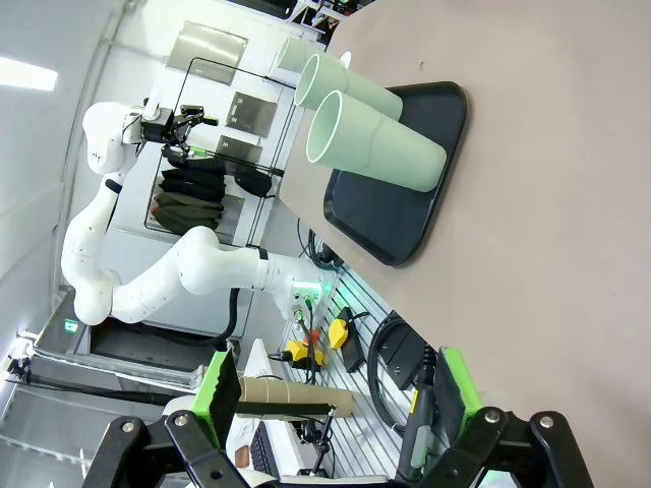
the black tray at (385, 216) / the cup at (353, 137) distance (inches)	8
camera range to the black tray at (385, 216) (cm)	55
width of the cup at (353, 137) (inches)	3
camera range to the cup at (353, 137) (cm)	37
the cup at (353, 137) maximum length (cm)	17
